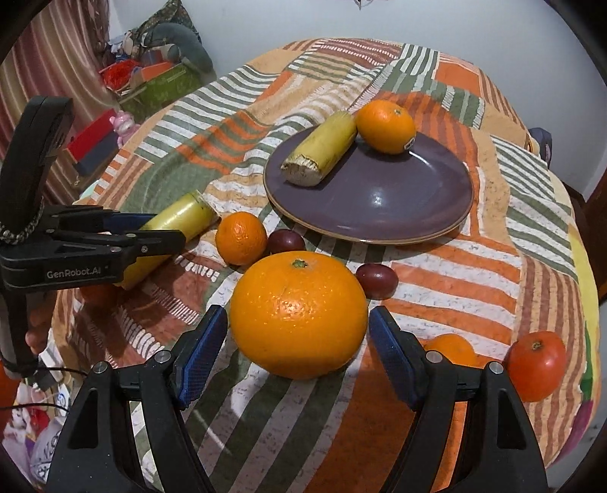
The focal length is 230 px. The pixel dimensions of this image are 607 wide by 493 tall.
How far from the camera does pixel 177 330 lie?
0.130 meters

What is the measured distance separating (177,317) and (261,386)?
3.01 inches

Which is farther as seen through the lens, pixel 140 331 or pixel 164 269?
pixel 164 269

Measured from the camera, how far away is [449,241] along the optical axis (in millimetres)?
147

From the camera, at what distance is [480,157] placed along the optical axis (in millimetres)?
199

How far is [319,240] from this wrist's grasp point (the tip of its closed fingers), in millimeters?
61

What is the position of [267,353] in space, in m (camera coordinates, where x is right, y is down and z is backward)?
(-0.011, 0.039, -0.085)

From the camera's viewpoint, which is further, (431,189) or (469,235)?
(431,189)

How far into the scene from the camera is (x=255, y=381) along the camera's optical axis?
101 millimetres

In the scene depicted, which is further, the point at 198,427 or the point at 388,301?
the point at 388,301

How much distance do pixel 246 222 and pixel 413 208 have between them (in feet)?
0.429

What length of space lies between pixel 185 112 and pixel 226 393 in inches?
15.68

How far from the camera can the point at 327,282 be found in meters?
0.094

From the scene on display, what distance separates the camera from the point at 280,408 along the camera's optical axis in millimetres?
89

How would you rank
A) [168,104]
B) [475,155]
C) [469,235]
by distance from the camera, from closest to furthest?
[469,235] → [475,155] → [168,104]

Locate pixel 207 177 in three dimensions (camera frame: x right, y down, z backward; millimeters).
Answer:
(-96, -81, -233)

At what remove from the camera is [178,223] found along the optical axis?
168 millimetres

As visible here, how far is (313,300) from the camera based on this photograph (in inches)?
3.45

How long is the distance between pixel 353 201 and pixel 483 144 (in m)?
0.225

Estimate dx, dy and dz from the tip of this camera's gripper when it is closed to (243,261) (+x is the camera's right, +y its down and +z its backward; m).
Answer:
(-0.037, -0.030, -0.025)

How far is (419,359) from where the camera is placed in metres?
0.067

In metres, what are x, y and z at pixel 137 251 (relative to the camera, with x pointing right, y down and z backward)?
(-0.103, 0.000, -0.127)

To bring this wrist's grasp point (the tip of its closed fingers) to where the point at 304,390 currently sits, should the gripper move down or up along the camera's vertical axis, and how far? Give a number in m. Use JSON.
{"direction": "down", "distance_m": 0.029}

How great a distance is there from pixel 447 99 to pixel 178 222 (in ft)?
1.455

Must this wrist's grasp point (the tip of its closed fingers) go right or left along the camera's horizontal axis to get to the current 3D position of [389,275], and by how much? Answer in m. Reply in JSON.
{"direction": "right", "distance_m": 0.055}

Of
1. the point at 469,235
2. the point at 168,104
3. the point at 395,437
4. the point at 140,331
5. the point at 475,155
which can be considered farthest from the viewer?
the point at 168,104

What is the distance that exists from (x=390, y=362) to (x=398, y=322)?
0.176 ft
